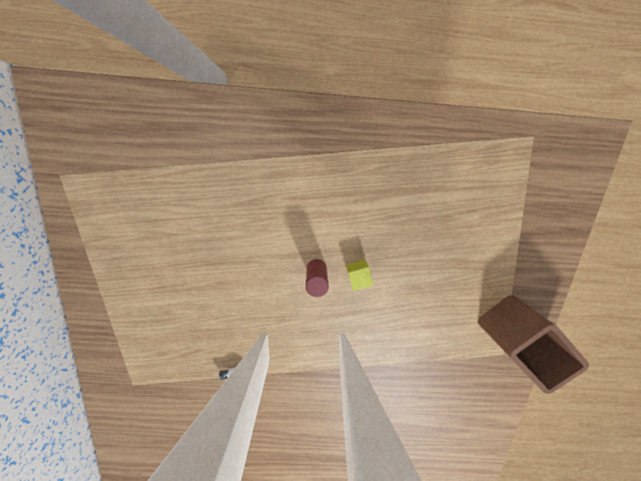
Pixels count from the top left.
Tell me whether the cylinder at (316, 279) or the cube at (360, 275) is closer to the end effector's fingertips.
Nearer: the cylinder
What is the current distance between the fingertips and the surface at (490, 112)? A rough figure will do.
Roughly 41 cm.
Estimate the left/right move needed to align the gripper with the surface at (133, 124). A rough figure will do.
It comes to 25 cm to the left.
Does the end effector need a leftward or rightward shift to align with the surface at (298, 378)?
Left!
